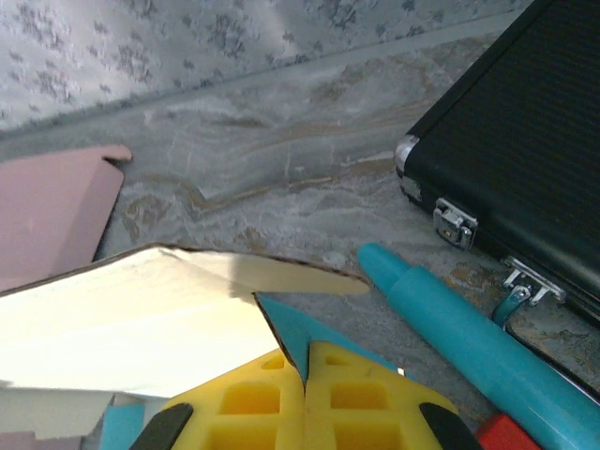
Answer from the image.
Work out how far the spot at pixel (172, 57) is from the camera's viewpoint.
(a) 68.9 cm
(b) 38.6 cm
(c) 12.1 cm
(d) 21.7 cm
(b) 38.6 cm
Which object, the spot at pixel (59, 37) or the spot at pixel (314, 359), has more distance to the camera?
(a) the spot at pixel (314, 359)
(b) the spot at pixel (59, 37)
(b) the spot at pixel (59, 37)
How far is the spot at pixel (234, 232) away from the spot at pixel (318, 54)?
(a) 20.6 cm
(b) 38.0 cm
(a) 20.6 cm
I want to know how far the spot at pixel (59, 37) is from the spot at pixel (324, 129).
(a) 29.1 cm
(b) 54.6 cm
(a) 29.1 cm
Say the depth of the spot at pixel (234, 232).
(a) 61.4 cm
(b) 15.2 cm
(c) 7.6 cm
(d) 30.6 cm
(d) 30.6 cm
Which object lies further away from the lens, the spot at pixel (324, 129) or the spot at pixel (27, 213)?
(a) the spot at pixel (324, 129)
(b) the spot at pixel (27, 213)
(b) the spot at pixel (27, 213)
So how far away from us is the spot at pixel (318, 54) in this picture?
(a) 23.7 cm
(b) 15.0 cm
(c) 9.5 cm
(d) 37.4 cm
(d) 37.4 cm
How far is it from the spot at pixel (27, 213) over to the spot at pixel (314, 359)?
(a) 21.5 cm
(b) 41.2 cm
(b) 41.2 cm
